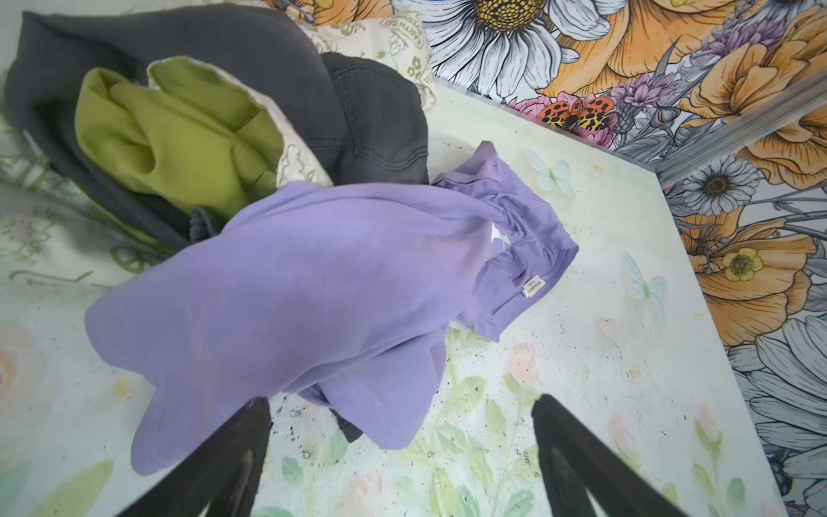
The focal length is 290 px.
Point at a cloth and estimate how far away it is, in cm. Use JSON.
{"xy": [291, 291], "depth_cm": 15.9}
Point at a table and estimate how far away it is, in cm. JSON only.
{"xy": [604, 358], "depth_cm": 40.6}
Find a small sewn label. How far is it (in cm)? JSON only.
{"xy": [533, 287], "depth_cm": 40.1}
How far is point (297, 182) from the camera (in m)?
0.177
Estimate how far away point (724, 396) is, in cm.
46.6
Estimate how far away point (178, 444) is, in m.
0.181
